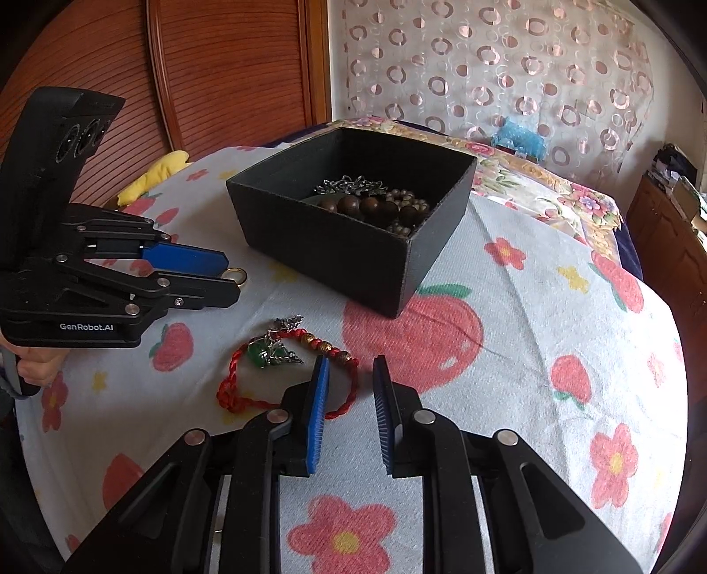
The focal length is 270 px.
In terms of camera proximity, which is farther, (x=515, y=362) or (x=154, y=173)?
(x=154, y=173)

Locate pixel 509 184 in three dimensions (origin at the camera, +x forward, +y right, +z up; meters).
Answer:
(0.834, 0.588, 0.425)

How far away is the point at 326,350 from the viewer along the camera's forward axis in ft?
0.442

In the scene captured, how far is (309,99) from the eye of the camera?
1.050m

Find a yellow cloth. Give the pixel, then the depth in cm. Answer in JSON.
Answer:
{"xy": [154, 174], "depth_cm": 45.8}

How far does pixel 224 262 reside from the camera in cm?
17.0

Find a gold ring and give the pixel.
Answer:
(236, 277)

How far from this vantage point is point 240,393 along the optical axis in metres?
0.122

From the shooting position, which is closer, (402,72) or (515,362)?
(515,362)

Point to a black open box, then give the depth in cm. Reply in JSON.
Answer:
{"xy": [327, 247], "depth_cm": 13.7}

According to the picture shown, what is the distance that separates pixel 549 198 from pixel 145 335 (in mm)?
1178

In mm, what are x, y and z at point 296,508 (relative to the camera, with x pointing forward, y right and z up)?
(88, -24, -89)

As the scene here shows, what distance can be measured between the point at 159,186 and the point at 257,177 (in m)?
0.273

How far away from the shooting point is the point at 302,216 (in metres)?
0.132

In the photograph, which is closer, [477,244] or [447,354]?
[447,354]

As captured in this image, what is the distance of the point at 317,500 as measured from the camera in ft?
0.298

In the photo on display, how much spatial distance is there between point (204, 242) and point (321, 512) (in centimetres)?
21.2

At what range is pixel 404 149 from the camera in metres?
0.195

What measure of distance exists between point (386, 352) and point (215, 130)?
3.356ft

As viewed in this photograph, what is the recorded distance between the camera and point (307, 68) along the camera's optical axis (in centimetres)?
91.7

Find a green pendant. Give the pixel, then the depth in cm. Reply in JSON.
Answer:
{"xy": [269, 353], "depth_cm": 13.1}
